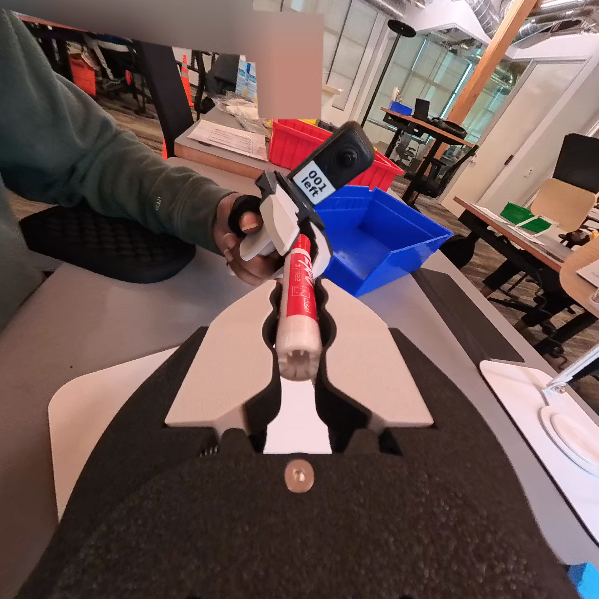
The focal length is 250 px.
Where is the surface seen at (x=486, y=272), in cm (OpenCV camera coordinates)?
(225.0, -32.1, 302.9)

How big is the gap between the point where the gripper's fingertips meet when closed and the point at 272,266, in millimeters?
120

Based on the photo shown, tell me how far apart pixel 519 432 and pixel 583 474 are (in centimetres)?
7.0

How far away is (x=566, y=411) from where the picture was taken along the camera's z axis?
36.4 centimetres

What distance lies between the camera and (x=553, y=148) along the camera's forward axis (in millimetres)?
3868

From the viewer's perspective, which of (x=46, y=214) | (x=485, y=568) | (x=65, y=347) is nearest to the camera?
(x=485, y=568)

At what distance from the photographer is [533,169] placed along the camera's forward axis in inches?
160.19

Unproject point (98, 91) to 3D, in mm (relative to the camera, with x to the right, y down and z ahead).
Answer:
(-2749, -2839, 3436)

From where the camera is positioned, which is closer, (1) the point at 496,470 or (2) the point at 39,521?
(1) the point at 496,470

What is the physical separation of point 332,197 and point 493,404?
43.9cm

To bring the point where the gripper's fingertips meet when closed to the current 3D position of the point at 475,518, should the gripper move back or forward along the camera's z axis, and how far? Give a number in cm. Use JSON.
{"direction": "back", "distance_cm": 10.0}

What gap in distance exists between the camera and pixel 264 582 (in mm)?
38

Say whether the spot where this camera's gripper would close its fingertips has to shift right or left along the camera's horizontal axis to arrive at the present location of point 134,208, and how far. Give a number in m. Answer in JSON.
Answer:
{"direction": "left", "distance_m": 0.207}

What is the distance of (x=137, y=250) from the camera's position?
0.307m

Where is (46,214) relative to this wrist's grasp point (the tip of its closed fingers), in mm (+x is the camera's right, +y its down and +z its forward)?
(-306, -95, 159)

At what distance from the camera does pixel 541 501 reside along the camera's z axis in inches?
10.00

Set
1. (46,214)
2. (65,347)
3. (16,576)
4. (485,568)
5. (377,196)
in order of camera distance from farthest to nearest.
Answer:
(377,196) → (46,214) → (65,347) → (16,576) → (485,568)

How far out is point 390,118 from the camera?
3264 millimetres

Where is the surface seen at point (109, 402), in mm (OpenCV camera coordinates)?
(-148, 81, 197)

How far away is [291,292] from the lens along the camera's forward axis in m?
0.116

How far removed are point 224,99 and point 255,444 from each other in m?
1.319

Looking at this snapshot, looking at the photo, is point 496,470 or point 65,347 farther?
point 65,347

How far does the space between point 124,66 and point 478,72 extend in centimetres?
465.0

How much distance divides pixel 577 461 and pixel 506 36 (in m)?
4.975

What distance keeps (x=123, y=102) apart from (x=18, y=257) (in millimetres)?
4826

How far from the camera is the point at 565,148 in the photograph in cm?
145.6

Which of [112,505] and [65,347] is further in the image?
[65,347]
